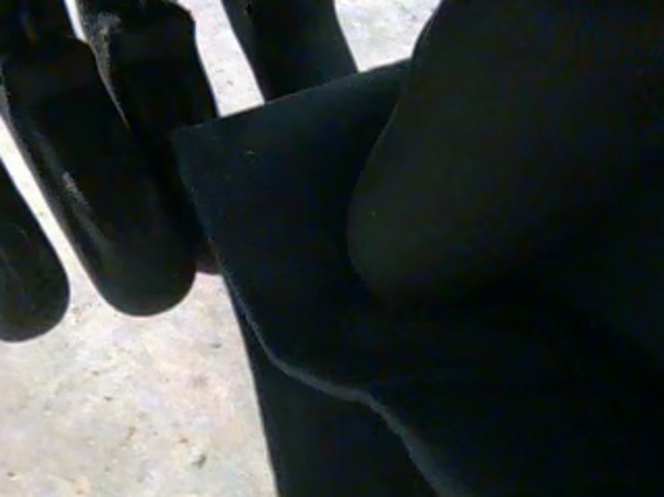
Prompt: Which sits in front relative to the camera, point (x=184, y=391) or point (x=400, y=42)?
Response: Point (x=184, y=391), by the look of it.

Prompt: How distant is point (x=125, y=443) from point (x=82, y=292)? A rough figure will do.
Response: Looks like 5 in.

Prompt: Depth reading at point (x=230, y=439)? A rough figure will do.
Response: That's 24 in.

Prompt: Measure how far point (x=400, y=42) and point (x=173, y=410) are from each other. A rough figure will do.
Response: Best guess: 15 in.

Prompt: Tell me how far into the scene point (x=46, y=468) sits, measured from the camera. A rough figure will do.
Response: Close to 24 in.

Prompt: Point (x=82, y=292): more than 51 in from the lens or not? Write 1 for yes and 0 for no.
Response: 0

